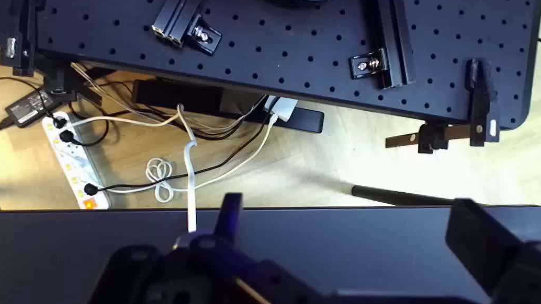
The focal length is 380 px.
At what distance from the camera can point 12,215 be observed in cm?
45.1

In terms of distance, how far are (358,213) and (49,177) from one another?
108.7 centimetres

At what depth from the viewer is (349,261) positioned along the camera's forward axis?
1.683ft

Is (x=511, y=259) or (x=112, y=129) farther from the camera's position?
(x=112, y=129)

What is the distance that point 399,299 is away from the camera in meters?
0.09

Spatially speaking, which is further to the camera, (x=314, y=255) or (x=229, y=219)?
(x=314, y=255)

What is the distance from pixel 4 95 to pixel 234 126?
716 mm

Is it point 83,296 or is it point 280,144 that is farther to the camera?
point 280,144

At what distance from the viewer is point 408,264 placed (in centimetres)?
52.7

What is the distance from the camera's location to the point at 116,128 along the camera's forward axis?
4.137 feet

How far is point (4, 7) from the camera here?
390mm

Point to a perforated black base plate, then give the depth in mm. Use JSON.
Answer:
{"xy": [263, 45], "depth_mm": 429}

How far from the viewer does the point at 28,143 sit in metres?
1.23

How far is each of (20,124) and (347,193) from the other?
1083 millimetres

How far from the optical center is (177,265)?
4.42 inches

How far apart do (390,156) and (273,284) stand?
137.3 centimetres

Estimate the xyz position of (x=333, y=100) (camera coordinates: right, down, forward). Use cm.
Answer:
(7.3, -6.0, 45.2)

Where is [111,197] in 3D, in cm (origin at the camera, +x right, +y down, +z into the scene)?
(-51.7, 15.0, 125.1)
